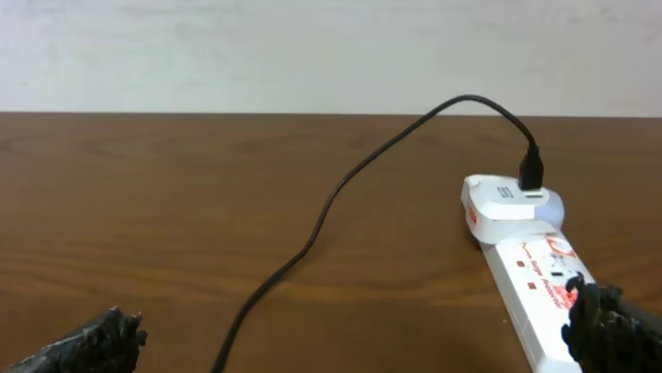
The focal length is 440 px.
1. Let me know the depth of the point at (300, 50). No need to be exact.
573mm.
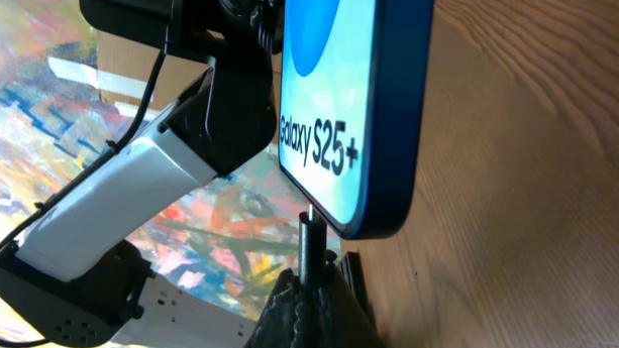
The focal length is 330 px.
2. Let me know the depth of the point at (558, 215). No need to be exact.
288mm.
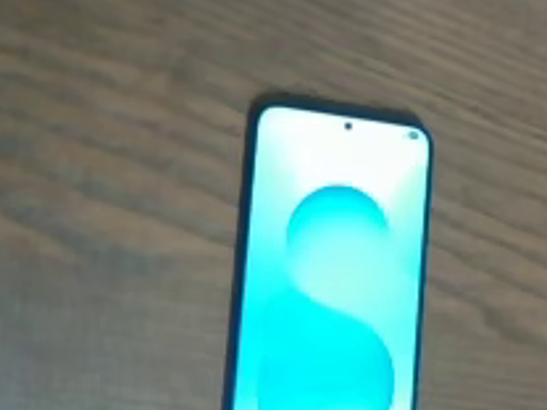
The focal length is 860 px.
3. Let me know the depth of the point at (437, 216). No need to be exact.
345mm.
